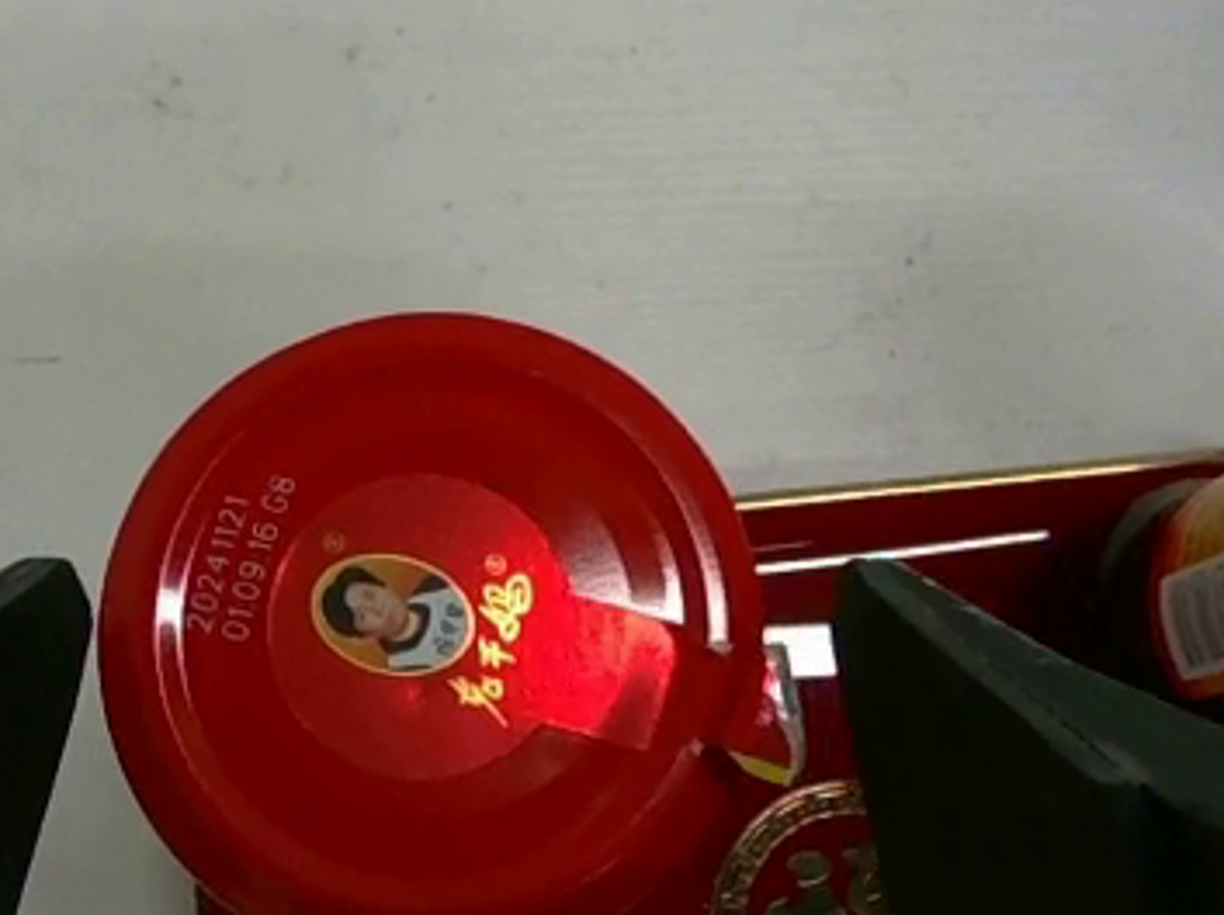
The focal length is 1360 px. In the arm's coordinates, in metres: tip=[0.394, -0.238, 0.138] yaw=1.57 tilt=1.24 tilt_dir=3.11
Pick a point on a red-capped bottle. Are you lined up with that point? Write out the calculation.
Red-capped bottle: at (348, 632)
Where the gripper would land, going straight down: (451, 592)
Gap right in the image ≈ -0.011 m
Gap up in the image ≈ -0.008 m
Image right, in the arm's axes = (cos(yaw), sin(yaw)) = (cos(1.57), sin(1.57)) = (0.001, 1.000)
Image up, in the arm's axes = (-sin(yaw), cos(yaw)) = (-1.000, 0.001)
Move = gap right × image right + gap up × image up = -0.011 × (0.001, 1.000) + (-0.008) × (-1.000, 0.001) = (0.008, -0.011) m
Target = tip + move = (0.394, -0.238) + (0.008, -0.011) = (0.402, -0.249) m
Length of the move = √(0.008² + (-0.011)²) = 0.014 m
Lined up (within 0.02 m)? 0.014 < 0.02, so yes
